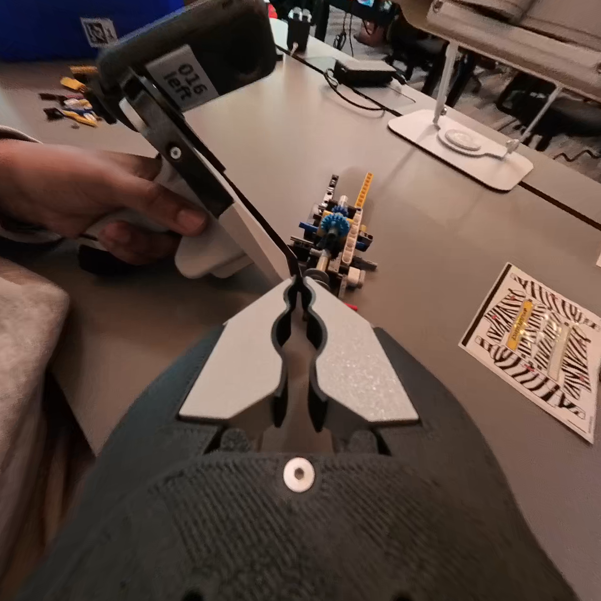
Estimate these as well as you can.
Is it point [412, 518] or point [323, 243] that's closer to the camera? point [412, 518]
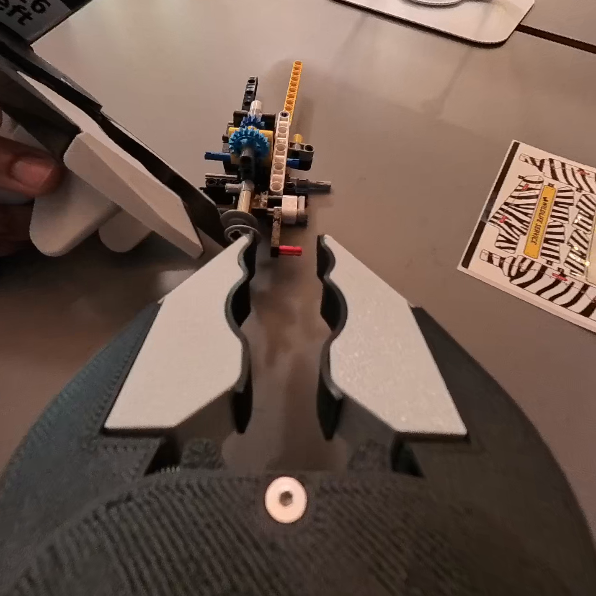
Is it point [478, 403] or point [331, 177] that's closer to the camera? point [478, 403]
